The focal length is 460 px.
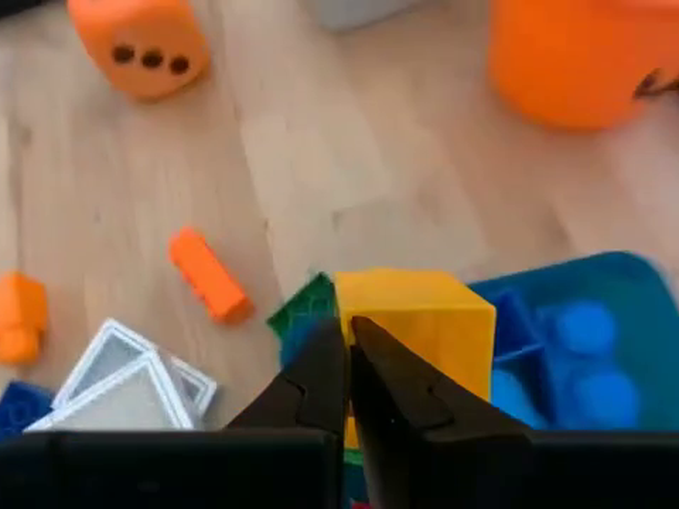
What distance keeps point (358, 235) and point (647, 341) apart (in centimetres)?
16.6

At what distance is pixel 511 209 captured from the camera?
30.9 centimetres

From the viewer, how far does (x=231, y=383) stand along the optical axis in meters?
0.284

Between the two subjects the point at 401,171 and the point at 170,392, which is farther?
the point at 401,171

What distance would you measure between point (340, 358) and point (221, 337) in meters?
0.230

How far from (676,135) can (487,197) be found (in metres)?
0.128

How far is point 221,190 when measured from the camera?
0.332m

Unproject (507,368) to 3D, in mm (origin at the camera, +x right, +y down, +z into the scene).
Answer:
(81, 56, 230)

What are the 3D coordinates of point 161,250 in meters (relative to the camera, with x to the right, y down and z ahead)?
(-0.129, -0.003, 0.319)

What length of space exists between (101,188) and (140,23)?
12.5 cm

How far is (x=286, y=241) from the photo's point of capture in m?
0.314

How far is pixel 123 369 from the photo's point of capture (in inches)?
9.94

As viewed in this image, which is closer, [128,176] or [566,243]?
[566,243]

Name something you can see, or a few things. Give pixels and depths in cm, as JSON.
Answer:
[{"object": "yellow brick", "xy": [418, 328], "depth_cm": 10.5}]

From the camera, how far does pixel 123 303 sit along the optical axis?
30.8cm

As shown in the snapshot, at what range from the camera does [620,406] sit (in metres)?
0.214

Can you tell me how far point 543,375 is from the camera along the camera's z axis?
0.230m

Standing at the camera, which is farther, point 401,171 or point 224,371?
point 401,171
